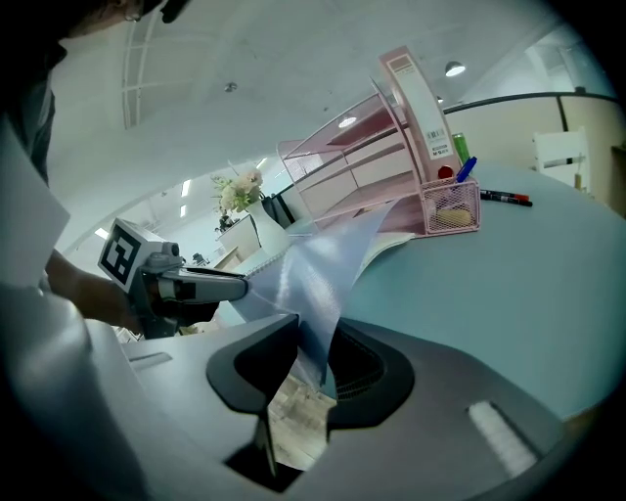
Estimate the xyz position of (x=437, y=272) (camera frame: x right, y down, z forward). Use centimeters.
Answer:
(16.2, 3.7, 16.0)

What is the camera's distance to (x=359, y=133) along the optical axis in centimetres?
34.4

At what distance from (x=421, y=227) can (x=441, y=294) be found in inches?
6.22

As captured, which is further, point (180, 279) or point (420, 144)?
point (420, 144)

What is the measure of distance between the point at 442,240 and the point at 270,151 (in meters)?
3.906

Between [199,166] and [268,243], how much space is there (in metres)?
2.819

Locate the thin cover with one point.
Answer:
[322, 278]

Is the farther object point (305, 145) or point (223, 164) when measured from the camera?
point (223, 164)

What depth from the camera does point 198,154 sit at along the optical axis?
1975mm

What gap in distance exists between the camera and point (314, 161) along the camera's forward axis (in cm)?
37.3

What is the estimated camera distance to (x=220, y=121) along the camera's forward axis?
209.9 cm

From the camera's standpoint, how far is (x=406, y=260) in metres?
0.211

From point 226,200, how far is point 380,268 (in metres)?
0.438

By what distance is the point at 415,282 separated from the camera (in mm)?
170

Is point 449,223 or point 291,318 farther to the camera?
point 449,223

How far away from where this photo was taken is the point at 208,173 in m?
2.193

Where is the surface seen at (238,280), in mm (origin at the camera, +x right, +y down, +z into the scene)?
(-95, 44, 168)

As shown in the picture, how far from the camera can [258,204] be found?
1.542ft
